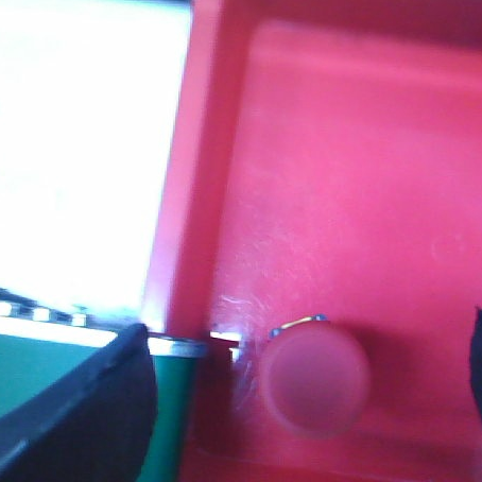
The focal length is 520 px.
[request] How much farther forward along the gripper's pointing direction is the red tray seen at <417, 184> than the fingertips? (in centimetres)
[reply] 15.6 cm
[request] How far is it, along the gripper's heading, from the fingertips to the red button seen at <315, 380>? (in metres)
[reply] 0.046 m
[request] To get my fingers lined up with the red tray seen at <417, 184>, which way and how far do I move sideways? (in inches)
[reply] Right: 2.2 in
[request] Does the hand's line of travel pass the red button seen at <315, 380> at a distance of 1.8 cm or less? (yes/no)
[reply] No
